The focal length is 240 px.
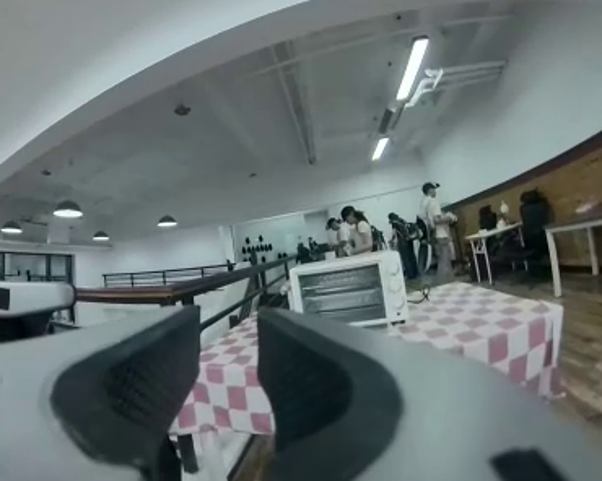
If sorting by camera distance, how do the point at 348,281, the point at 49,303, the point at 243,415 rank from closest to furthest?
the point at 49,303 < the point at 243,415 < the point at 348,281

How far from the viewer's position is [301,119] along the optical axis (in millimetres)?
4279

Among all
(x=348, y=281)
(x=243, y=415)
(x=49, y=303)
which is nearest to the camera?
(x=49, y=303)

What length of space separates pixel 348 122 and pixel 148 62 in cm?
463.0

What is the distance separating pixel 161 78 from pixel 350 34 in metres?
2.622

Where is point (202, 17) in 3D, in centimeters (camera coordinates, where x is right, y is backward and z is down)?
(-44.5, -88.0, -115.9)

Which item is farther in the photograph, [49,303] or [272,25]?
[272,25]

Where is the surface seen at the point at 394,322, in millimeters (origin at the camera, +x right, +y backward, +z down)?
(367, -978, 319)

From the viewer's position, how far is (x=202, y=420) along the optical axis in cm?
75.3

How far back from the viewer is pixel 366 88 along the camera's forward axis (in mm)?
3774

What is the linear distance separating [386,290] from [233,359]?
596 millimetres

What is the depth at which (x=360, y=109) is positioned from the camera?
4.460 m

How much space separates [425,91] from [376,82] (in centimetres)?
98.4

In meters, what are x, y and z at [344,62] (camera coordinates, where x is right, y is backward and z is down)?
(0.749, -3.020, -2.464)

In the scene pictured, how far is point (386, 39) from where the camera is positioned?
2.659 metres

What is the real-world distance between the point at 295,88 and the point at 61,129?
320.3 cm

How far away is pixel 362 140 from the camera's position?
5871mm

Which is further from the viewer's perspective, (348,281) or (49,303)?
(348,281)

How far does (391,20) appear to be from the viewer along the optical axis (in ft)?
7.582

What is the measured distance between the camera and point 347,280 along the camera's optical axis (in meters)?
1.228

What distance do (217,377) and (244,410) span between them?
137 mm

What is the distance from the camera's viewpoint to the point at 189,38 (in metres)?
0.893

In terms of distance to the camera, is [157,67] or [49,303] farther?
[157,67]
